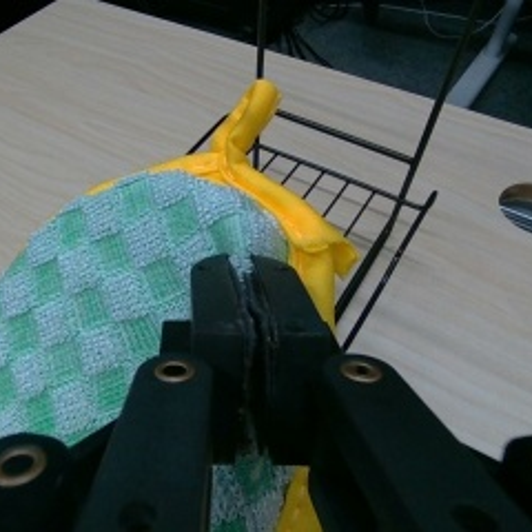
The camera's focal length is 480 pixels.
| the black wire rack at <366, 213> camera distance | 13.3 inches |
